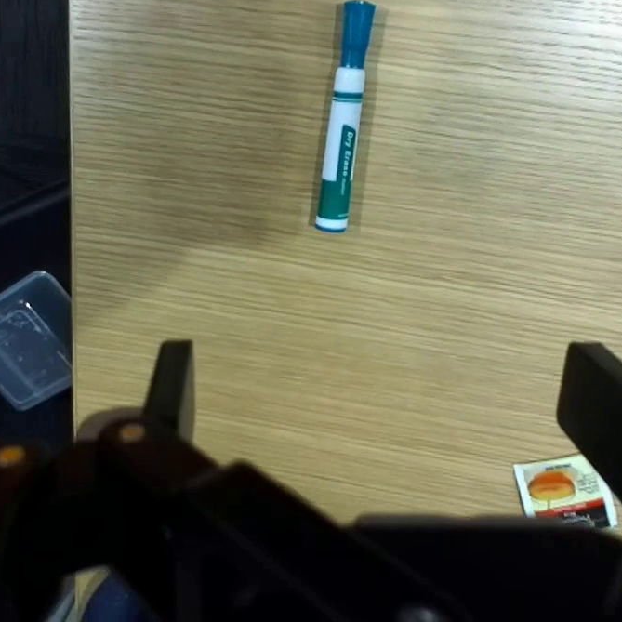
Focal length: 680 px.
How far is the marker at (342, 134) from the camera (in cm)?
38.4
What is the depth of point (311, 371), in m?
0.481
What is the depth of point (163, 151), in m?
0.441
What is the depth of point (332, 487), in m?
0.513
